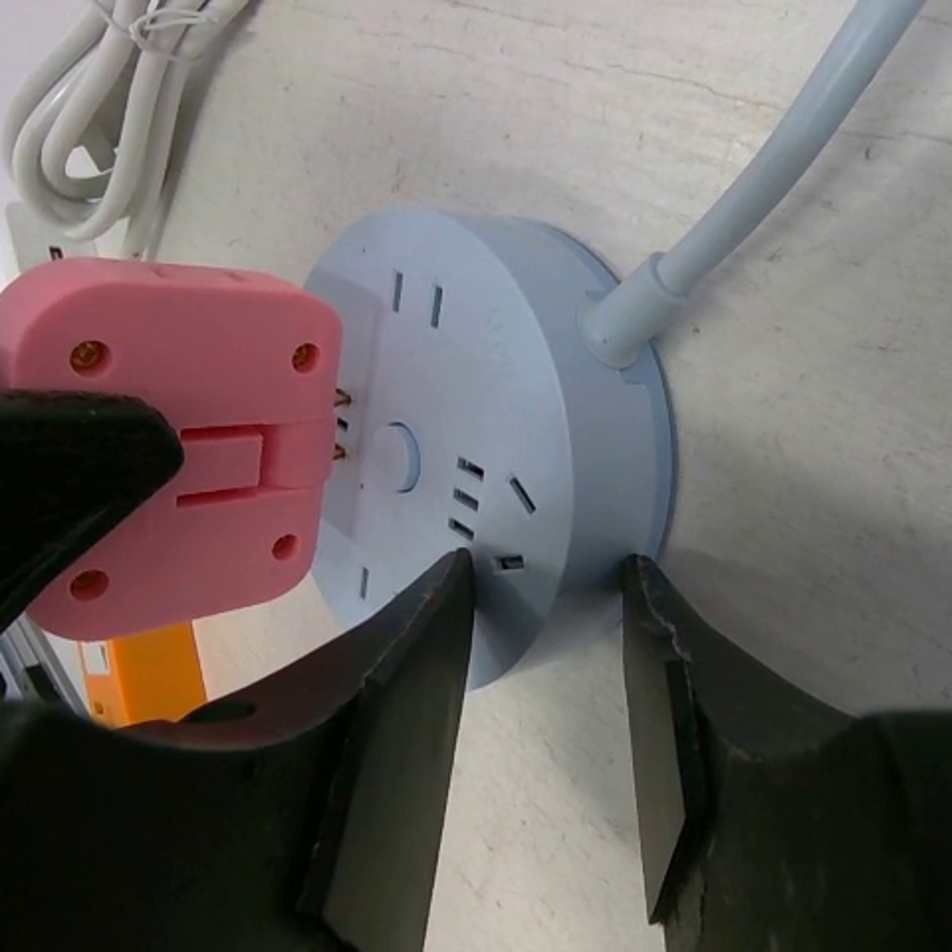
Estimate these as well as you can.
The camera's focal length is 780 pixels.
### The gripper must shift which way to line up with the pink adapter, left or right?
Left

### Tell me the along-axis distance from the gripper's tips to the pink adapter. I need it in inches.
About 0.8 in

